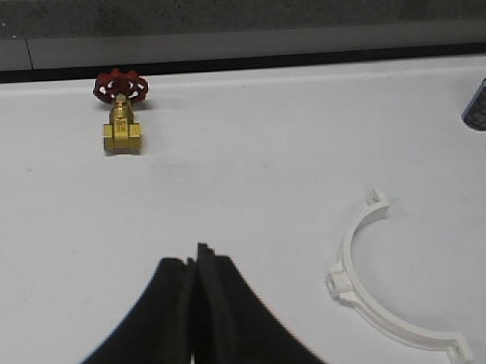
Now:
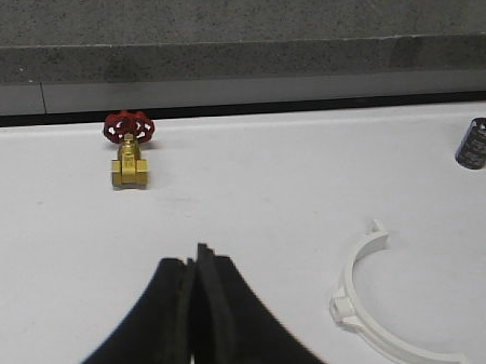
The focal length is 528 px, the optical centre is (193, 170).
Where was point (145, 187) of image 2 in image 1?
[138, 152]
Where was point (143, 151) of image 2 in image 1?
[136, 113]
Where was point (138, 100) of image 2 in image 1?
[131, 55]
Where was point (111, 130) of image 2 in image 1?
[102, 89]
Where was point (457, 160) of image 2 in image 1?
[464, 121]
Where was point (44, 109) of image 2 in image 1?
[31, 65]
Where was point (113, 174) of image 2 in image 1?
[105, 139]
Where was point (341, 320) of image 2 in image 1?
[338, 295]
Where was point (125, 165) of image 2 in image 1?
[118, 130]
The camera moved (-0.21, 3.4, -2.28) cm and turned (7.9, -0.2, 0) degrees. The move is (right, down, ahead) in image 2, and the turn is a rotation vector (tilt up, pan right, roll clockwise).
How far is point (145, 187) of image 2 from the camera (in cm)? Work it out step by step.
Same point in image 1: (138, 152)
Lens distortion: small
Corrected for the turn = (138, 152) rotated by (-7.9, 0.2, 0) degrees = (140, 225)
Disparity in y = 225 - 187 = 38 px
Pixels from centre = 225 - 170 = 55 px
Depth = (focal length * move down - pixels from centre * move ahead) / disparity = (528 * 3.4 - 55 * (-2.28)) / 38 = (1795.2 - (-125.4)) / 38 = 1920.6 / 38 = 50.5 cm
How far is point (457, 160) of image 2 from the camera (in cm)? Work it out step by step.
Same point in image 1: (464, 121)
Lens distortion: small
Corrected for the turn = (464, 121) rotated by (-7.9, 0.2, 0) degrees = (465, 194)
Disparity in y = 194 - 160 = 34 px
Pixels from centre = 194 - 170 = 24 px
Depth = (focal length * move down - pixels from centre * move ahead) / disparity = (528 * 3.4 - 24 * (-2.28)) / 34 = (1795.2 - (-54.72)) / 34 = 1849.92 / 34 = 54.4 cm
